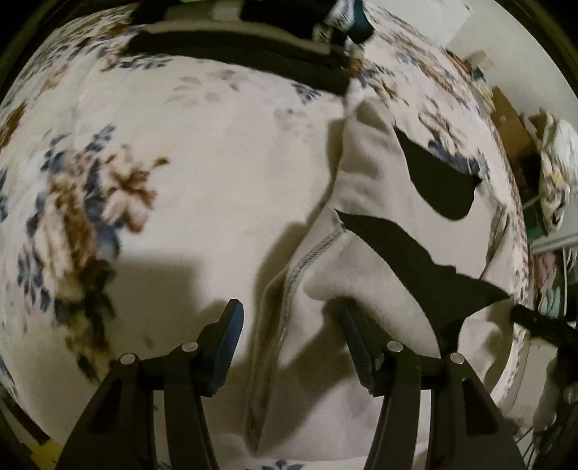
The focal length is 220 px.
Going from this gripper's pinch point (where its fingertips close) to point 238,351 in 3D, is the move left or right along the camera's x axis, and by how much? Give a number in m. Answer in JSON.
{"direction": "left", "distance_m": 0.031}

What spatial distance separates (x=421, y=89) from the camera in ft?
0.860

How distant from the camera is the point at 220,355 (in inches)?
2.95

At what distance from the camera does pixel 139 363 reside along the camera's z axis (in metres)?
0.061

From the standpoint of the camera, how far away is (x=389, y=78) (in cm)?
23.8

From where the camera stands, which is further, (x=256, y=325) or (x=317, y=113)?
(x=317, y=113)

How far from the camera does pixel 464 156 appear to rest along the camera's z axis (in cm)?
24.1

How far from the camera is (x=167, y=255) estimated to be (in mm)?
122

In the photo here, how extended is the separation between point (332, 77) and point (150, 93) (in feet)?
0.615

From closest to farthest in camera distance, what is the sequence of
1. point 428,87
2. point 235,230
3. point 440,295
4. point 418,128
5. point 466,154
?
point 235,230, point 440,295, point 418,128, point 466,154, point 428,87

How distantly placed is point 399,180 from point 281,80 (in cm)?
15.8

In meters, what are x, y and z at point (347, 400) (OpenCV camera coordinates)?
(0.033, 0.089, 0.101)

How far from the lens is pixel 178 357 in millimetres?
67

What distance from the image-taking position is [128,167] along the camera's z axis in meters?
0.126

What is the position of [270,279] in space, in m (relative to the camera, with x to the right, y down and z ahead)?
(-0.012, 0.022, 0.136)

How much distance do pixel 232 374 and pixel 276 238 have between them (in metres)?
0.091

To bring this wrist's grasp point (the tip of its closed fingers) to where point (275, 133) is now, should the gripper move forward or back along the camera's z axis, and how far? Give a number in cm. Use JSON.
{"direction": "forward", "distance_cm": 3.3}

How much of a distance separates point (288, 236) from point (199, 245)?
0.188 feet

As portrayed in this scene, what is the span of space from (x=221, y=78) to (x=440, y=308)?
301 millimetres

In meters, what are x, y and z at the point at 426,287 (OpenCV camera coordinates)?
(0.115, 0.037, 0.159)

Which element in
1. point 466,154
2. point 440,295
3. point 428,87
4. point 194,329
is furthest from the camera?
point 428,87

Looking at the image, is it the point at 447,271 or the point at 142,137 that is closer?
the point at 142,137

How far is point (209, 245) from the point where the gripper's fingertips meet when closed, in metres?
0.060

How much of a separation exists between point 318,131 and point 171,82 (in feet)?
0.513

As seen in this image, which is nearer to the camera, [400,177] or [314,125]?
[400,177]

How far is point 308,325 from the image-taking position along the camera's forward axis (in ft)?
0.355

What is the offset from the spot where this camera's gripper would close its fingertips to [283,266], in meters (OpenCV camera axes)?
(-0.004, -0.021, 0.010)
